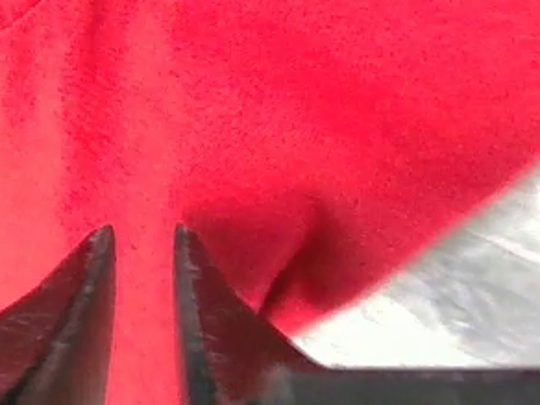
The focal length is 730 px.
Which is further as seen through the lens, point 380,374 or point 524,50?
point 524,50

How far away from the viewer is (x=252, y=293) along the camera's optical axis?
0.520 feet

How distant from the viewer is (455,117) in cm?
13.0

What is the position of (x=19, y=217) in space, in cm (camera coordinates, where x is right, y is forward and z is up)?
(-6.5, 18.2, -0.4)

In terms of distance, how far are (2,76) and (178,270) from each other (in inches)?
2.96

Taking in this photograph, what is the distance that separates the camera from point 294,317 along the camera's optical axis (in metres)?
0.162

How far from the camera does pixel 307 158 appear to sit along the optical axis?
0.142 metres

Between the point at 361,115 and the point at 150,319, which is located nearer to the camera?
the point at 361,115

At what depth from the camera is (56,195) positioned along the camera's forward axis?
173 millimetres

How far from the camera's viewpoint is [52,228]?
17.9cm

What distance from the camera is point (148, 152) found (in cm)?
15.8

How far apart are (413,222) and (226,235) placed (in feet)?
0.129

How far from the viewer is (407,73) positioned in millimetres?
130

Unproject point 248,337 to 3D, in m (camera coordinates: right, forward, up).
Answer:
(-0.003, 0.091, -0.016)

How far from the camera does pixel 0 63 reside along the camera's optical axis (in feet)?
0.524

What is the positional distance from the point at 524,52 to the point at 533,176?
2.5 centimetres

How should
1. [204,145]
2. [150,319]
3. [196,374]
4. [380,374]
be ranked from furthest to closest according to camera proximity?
[150,319], [204,145], [196,374], [380,374]

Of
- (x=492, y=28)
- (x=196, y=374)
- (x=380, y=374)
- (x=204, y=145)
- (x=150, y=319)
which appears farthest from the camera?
(x=150, y=319)

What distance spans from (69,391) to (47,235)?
4.14 inches

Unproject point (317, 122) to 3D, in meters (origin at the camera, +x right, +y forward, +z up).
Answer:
(0.009, 0.139, 0.015)

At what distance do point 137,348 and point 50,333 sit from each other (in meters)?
0.100

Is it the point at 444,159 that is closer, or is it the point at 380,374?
the point at 380,374

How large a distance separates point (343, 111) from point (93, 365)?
0.065 meters
